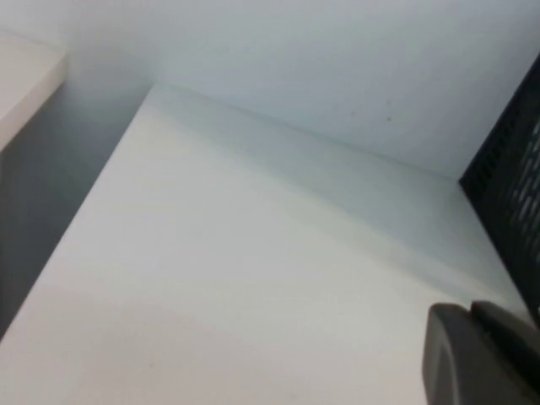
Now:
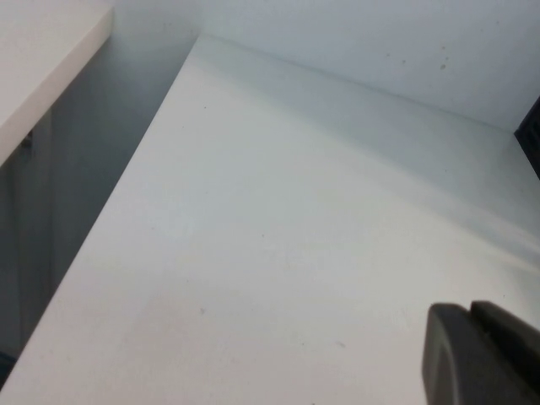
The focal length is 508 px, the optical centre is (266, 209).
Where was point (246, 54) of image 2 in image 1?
[201, 103]
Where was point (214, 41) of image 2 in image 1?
[169, 90]
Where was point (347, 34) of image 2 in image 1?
[299, 86]
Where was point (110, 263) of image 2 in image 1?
[52, 322]
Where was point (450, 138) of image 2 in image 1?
[398, 187]
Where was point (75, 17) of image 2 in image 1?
[27, 64]
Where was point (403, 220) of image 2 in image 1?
[353, 269]
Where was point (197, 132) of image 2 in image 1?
[149, 181]
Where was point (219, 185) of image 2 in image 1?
[170, 236]
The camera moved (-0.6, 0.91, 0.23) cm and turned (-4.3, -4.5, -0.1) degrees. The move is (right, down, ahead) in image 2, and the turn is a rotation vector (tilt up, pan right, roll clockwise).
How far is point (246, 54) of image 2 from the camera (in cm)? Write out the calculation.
Same point in image 1: (201, 103)
Lens distortion: small
Corrected for the turn = (201, 103) rotated by (4.3, 4.5, 0.1) degrees = (241, 63)
Shift in y = 63 − 54 = 9 px, too small to triangulate
Depth ≈ 54.6 cm
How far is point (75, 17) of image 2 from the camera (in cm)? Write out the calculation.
Same point in image 1: (27, 64)
Lens distortion: small
Corrected for the turn = (27, 64) rotated by (4.3, 4.5, 0.1) degrees = (69, 27)
Shift in y = 27 − 17 = 10 px
Pixels from centre = 27 − 209 = -182 px
Depth = (focal length × move down − pixels from centre × move ahead) / shift = (508 × 0.91 − (-182) × 0.23) / 10 = (462.28 − (-41.86)) / 10 = 504.14 / 10 = 50.4 cm
